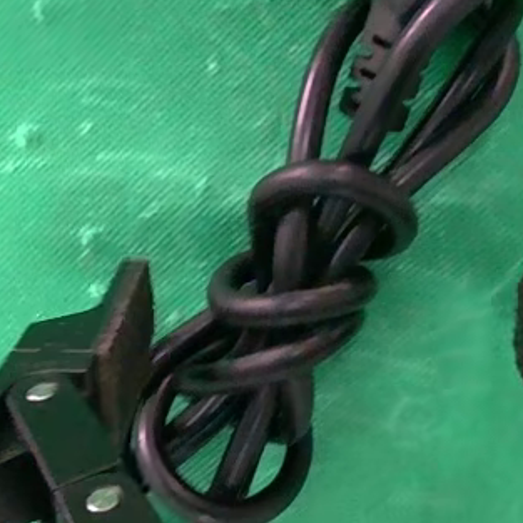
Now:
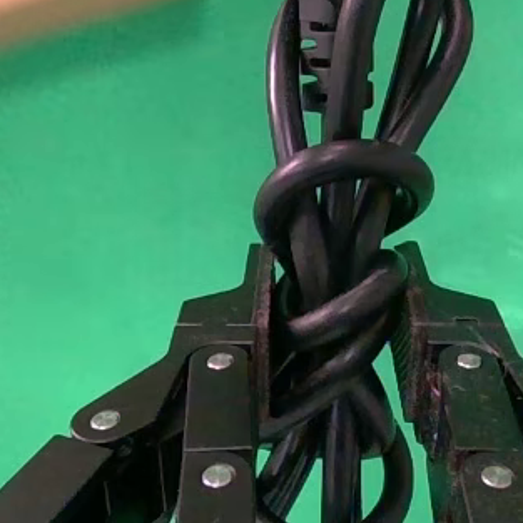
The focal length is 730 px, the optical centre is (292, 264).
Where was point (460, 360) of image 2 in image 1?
on the gripper
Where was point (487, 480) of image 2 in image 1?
on the gripper
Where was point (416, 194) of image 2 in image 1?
on the gripper
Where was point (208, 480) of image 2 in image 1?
on the gripper
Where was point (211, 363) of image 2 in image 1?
on the gripper
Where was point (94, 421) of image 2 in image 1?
on the gripper
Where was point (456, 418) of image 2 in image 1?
on the gripper
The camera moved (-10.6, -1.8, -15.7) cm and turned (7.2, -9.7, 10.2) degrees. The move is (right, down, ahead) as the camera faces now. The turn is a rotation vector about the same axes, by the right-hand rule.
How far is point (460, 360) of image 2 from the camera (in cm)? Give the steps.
In image 1: it moves with the camera, so can't triangulate
Depth ≈ 12.1 cm
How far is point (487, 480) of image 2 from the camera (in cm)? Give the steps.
In image 1: it moves with the camera, so can't triangulate
Depth ≈ 9.6 cm
